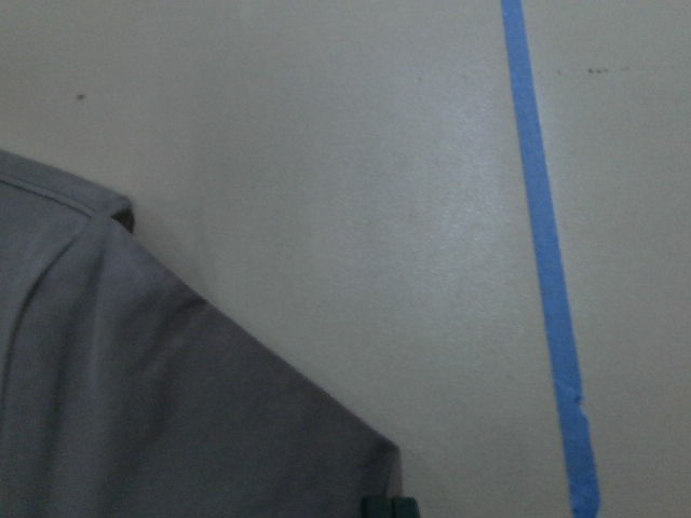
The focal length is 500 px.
**Looking at this photo, what's the depth of the surface at 198,396 (centimetres)? Leave out the unit.**
18.9

**What's the distance between the surface at 665,288 and the surface at 666,65 (centimetres)? Leave out the unit.**
11.2

**What is the distance between the camera and the surface at 666,65 (centimetres)? Leave out the unit.**
23.2

